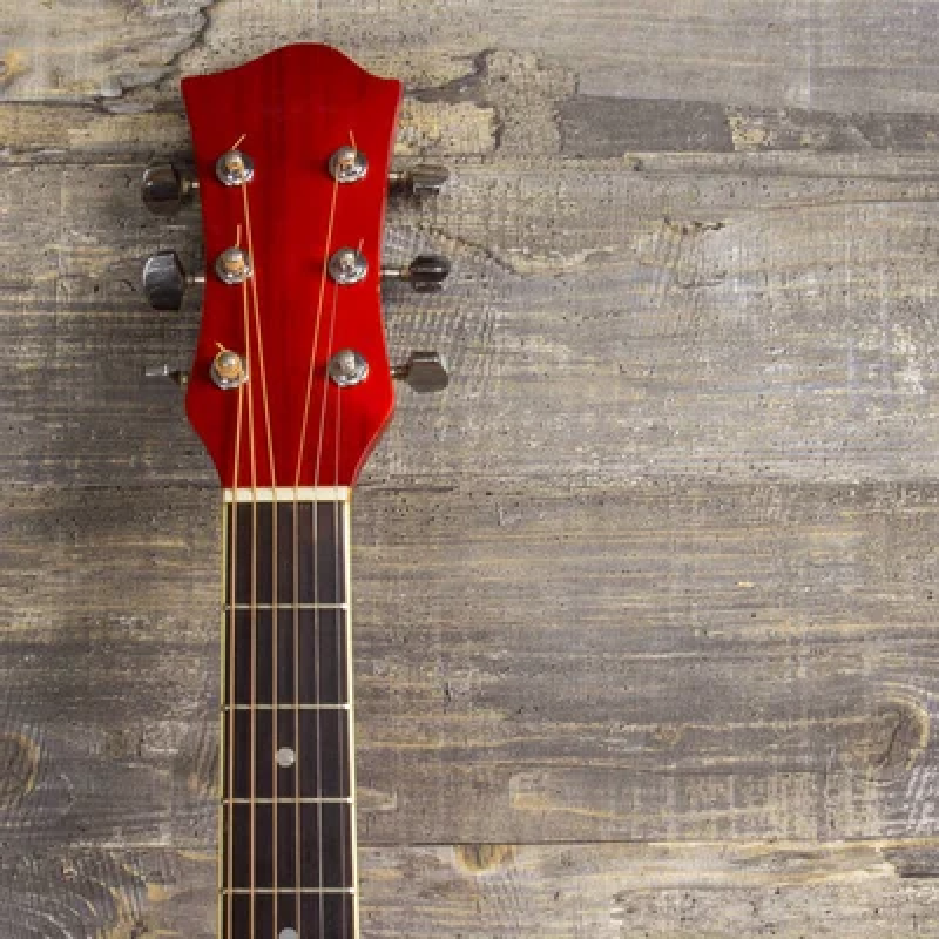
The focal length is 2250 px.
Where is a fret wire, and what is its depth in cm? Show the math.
Location: (287, 890)
Edges: (221, 890), (355, 890)
Apparent size = 355 - 221 = 134 px
True size: about 4.7 cm
Depth = focal length * true size / apparent size = 2250 * 4.7 / 134 = 78.9 cm
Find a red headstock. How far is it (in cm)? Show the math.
Location: (285, 266)
Edges: (285, 482), (294, 45)
Apparent size = sqrt((294 - 285)^2 + (482 - 45)^2) = 437 px
True size: about 15.3 cm
Depth = focal length * true size / apparent size = 2250 * 15.3 / 437 = 78.8 cm
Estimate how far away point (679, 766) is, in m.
0.86
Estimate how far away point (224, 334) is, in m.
0.78
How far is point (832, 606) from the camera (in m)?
0.86
